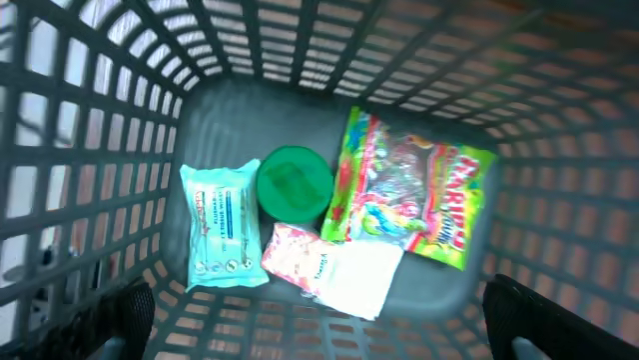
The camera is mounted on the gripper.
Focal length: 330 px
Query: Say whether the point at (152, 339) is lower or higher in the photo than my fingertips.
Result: In the photo, the point at (152, 339) appears lower than the fingertips.
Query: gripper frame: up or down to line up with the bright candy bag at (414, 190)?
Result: It's down in the gripper's frame.
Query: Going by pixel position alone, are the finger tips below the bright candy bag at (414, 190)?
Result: Yes.
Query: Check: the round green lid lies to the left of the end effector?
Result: Yes
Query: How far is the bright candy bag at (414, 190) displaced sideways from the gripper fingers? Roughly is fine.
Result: Roughly 4 inches to the right.
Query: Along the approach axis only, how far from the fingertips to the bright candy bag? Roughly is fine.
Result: 9 inches ahead.
